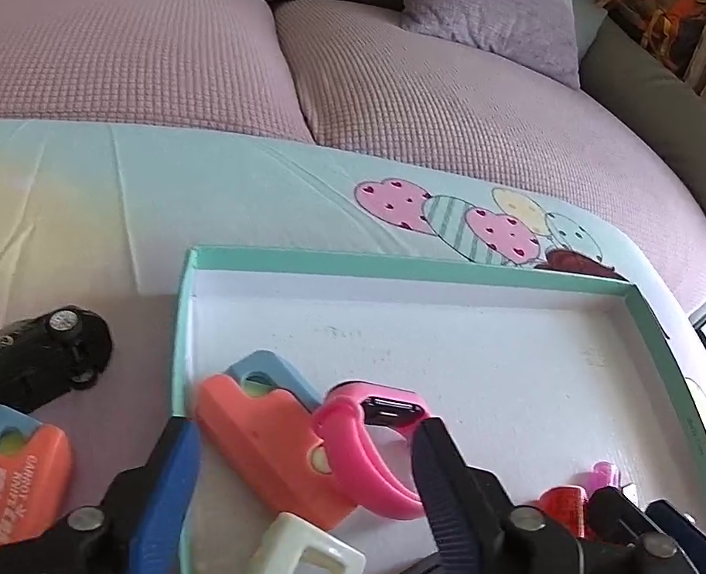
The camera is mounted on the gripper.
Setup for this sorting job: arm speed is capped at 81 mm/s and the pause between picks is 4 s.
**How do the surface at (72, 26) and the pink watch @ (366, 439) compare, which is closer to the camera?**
The pink watch @ (366, 439) is nearer.

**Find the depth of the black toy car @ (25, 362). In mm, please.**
I'd estimate 137 mm.

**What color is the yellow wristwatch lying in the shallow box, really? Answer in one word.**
Pink

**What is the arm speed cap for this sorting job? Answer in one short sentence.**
The arm speed is capped at 81 mm/s.

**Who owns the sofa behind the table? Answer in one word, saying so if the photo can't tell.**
Unknown

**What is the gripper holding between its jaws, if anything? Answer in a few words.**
Nothing, the jaws are open

